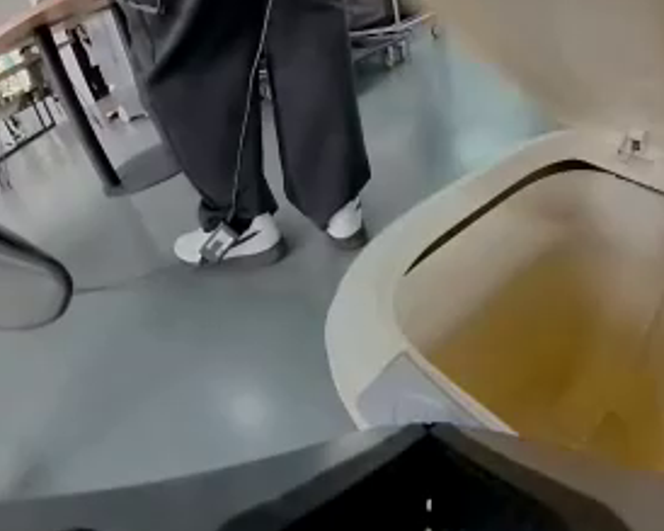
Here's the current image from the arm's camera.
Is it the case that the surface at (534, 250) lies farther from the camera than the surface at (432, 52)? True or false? false
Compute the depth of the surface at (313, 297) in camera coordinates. 77.7 cm
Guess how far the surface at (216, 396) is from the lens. 66.7 cm
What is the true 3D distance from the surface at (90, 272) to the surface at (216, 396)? 74.3 cm
